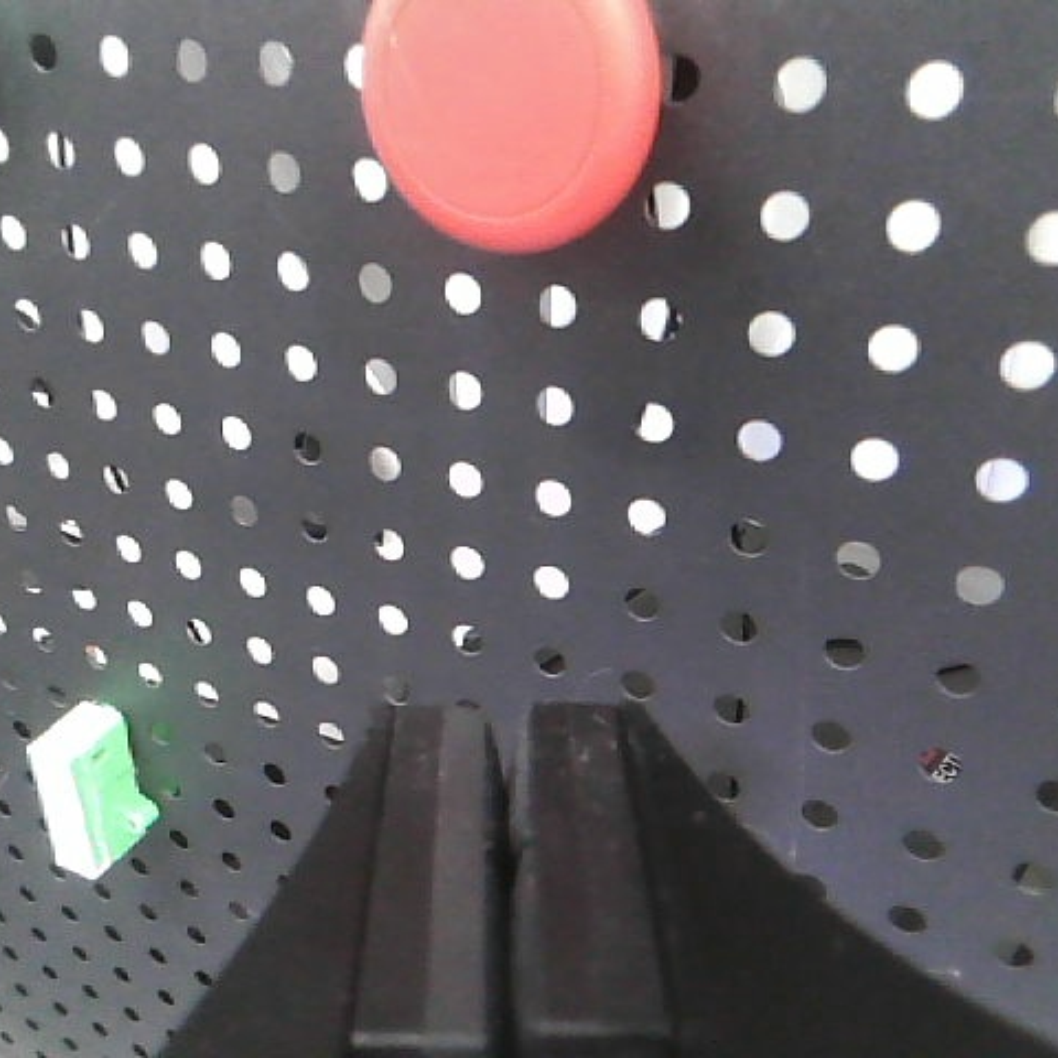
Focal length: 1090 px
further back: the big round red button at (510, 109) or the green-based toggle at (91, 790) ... the green-based toggle
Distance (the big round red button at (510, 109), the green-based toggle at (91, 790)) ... 18.6 cm
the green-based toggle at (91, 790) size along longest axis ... 3.8 cm
